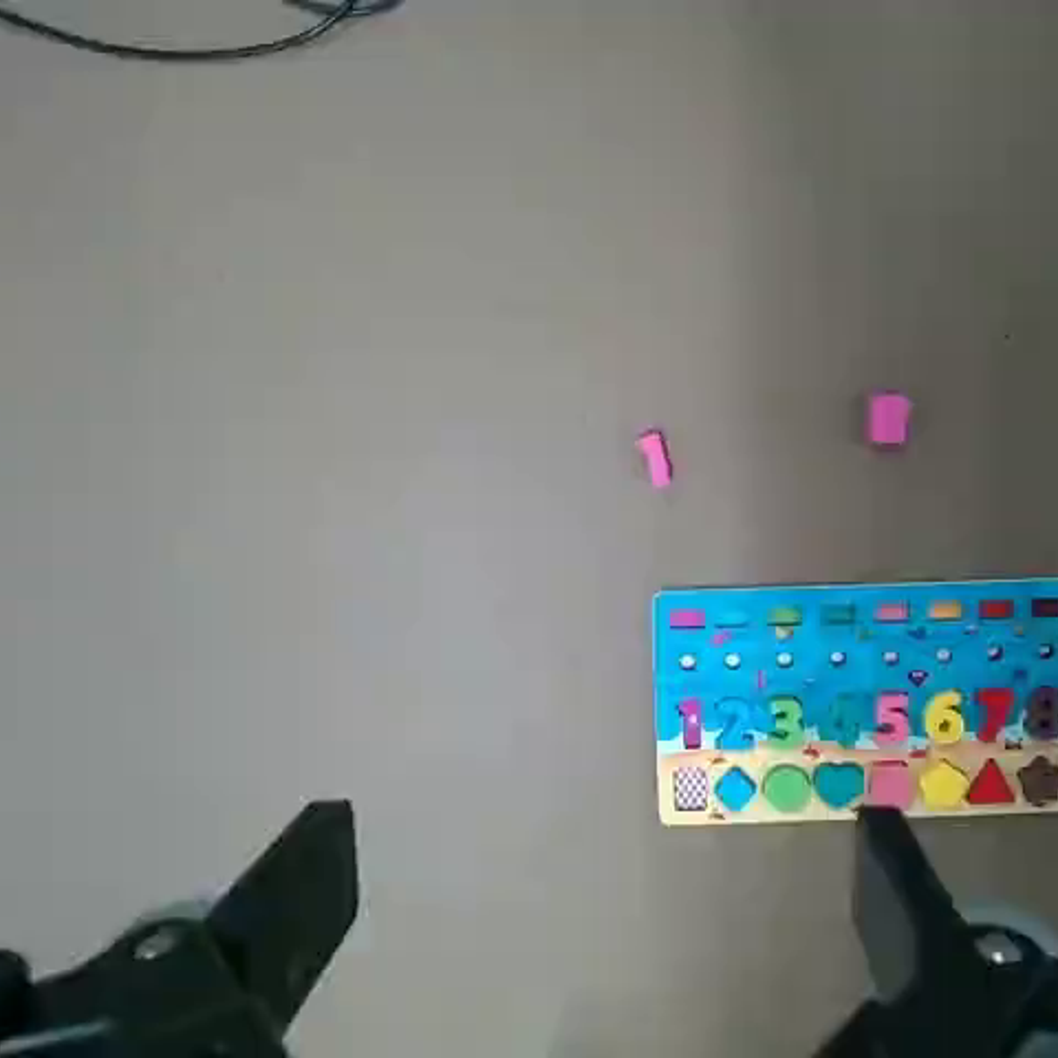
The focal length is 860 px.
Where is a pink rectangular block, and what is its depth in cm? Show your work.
Pixel: (889, 408)
Endpoints: (886, 447), (891, 394)
Span in the image = √((891 − 886)² + (447 − 394)²) = 53 px
Real span ≈ 3.6 cm
Depth = focal length × real span ÷ span in the image = 860 × 3.6 ÷ 53 = 58.4 cm
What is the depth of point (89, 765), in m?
0.640
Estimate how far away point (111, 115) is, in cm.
57.4
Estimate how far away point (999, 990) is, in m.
0.088
